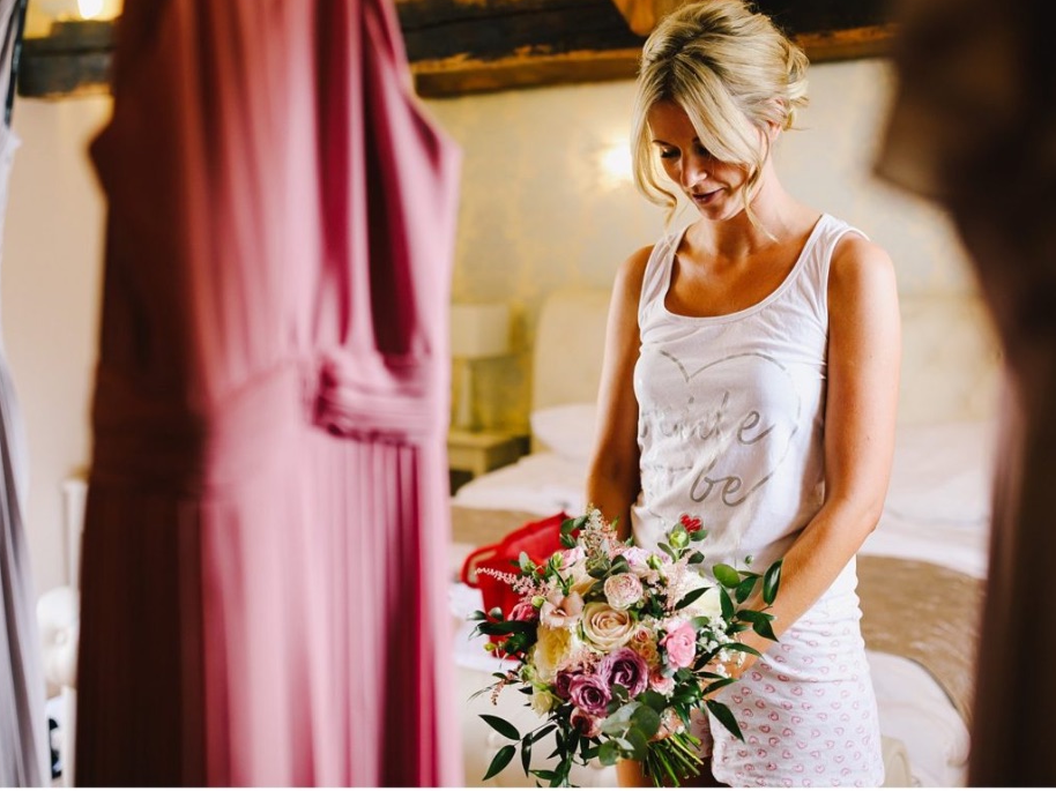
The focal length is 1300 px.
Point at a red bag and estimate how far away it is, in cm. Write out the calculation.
Location: (507, 560)
Endpoints: (473, 588), (564, 513)
Apparent size = sqrt((564 - 473)^2 + (588 - 513)^2) = 118 px
True size: about 19.6 cm
Depth = focal length * true size / apparent size = 1300 * 19.6 / 118 = 215.9 cm
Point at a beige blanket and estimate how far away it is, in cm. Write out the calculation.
Location: (884, 592)
Endpoints: (452, 509), (976, 631)
Apparent size = sqrt((976 - 452)^2 + (631 - 509)^2) = 538 px
True size: about 128.6 cm
Depth = focal length * true size / apparent size = 1300 * 128.6 / 538 = 310.7 cm
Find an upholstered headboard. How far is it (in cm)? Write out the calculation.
Location: (926, 368)
Endpoints: (535, 343), (997, 360)
Apparent size = sqrt((997 - 535)^2 + (360 - 343)^2) = 462 px
True size: about 149.7 cm
Depth = focal length * true size / apparent size = 1300 * 149.7 / 462 = 421.2 cm
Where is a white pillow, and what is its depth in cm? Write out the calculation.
Location: (943, 472)
Endpoints: (890, 514), (994, 431)
Apparent size = sqrt((994 - 890)^2 + (514 - 431)^2) = 133 px
True size: about 38.5 cm
Depth = focal length * true size / apparent size = 1300 * 38.5 / 133 = 376.3 cm
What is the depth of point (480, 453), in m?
4.89
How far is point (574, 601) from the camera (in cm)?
192.4
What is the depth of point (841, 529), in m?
2.01
